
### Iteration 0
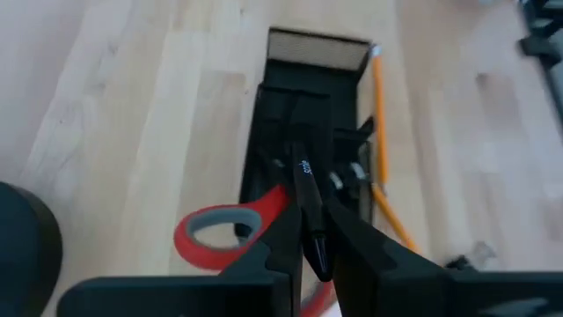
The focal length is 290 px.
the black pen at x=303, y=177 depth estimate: 4.7 inches
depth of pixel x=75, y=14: 12.4 inches
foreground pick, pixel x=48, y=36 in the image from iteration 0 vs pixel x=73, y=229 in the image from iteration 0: Pixel x=73, y=229 in the image from iteration 0

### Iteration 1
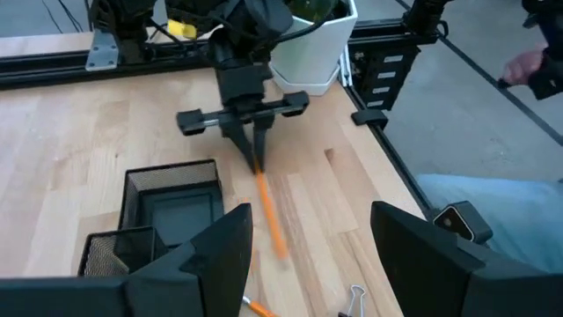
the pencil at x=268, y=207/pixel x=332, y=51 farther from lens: Pixel x=332, y=51
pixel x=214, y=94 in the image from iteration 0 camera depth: 11.7 inches
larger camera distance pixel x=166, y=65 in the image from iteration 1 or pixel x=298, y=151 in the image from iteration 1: Pixel x=166, y=65 in the image from iteration 1

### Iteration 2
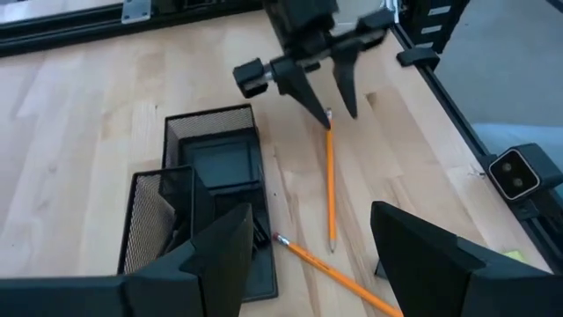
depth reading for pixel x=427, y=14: 23.1 inches
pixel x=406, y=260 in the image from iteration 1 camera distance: 3.2 inches

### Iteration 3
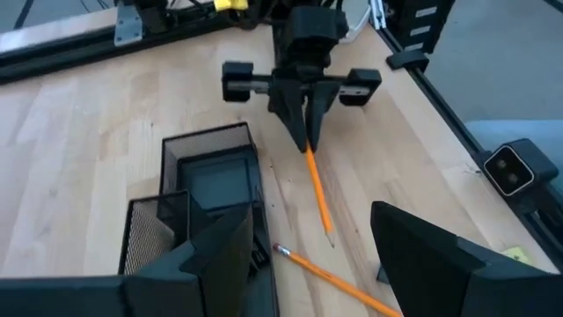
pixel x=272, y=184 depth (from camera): 13.6 inches
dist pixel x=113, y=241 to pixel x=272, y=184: 7.6 inches
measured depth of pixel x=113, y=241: 12.8 inches
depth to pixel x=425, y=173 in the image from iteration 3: 13.0 inches
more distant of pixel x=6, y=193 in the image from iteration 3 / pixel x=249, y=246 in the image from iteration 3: Pixel x=6, y=193 in the image from iteration 3
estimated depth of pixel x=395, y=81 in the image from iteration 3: 16.2 inches
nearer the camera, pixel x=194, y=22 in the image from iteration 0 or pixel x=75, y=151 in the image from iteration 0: Pixel x=75, y=151 in the image from iteration 0
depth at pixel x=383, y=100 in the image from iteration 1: 28.7 inches
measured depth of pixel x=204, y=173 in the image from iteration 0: 10.5 inches
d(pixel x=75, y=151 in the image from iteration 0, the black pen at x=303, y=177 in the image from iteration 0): 9.7 inches
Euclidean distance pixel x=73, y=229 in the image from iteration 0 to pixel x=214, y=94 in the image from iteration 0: 6.9 inches
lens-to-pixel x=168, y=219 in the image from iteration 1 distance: 13.6 inches
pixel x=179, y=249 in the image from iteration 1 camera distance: 2.7 inches
